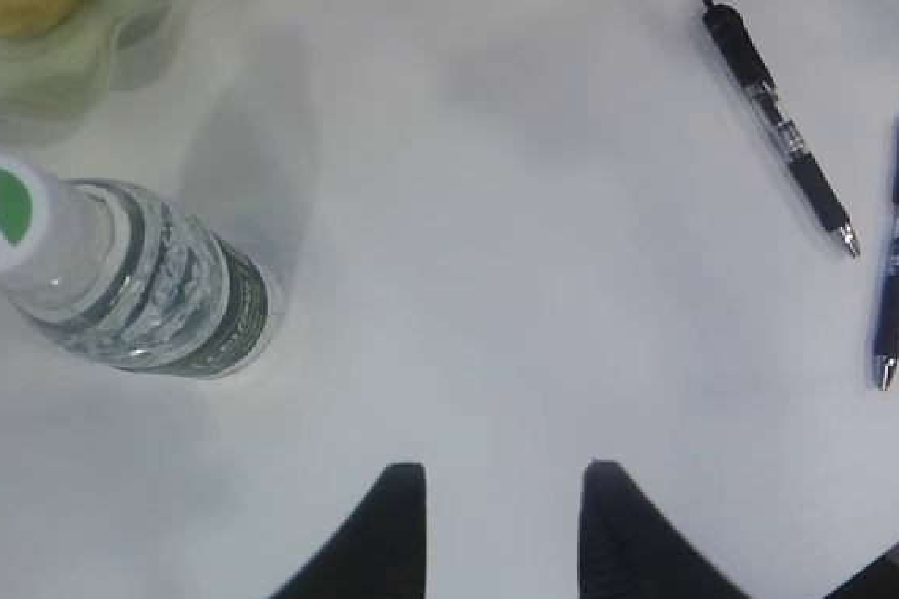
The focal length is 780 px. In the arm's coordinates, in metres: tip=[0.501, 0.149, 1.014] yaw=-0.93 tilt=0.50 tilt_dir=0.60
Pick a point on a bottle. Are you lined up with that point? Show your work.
Bottle: pixel (111, 270)
Spot straight below the gripper: (484, 449)
Error right in the image ≈ -0.111 m
Error up in the image ≈ 0.058 m
Image right, in the arm's axes = (cos(yaw), sin(yaw)) = (cos(-0.93), sin(-0.93)) = (0.598, -0.802)
Image up, in the arm's axes = (-sin(yaw), cos(yaw)) = (0.802, 0.598)
Move = error right × image right + error up × image up = -0.111 × (0.598, -0.802) + 0.058 × (0.802, 0.598) = (-0.020, 0.124) m
New position = tip + move = (0.501, 0.149) + (-0.020, 0.124) = (0.481, 0.273) m
Distance to move = √((-0.020)² + 0.124²) = 0.126 m
Lined up (within 0.02 m)? 0.126 ≥ 0.02, so no
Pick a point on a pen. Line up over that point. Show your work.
Pen: pixel (724, 21)
Spot straight below the gripper: (484, 449)
Error right in the image ≈ 0.117 m
Error up in the image ≈ 0.209 m
Image right, in the arm's axes = (cos(yaw), sin(yaw)) = (cos(-0.93), sin(-0.93)) = (0.598, -0.802)
Image up, in the arm's axes = (-sin(yaw), cos(yaw)) = (0.802, 0.598)
Move = error right × image right + error up × image up = 0.117 × (0.598, -0.802) + 0.209 × (0.802, 0.598) = (0.238, 0.031) m
New position = tip + move = (0.501, 0.149) + (0.238, 0.031) = (0.739, 0.180) m
Distance to move = √(0.238² + 0.031²) = 0.240 m
Lined up to begin with (within 0.02 m)? 0.240 ≥ 0.02, so no
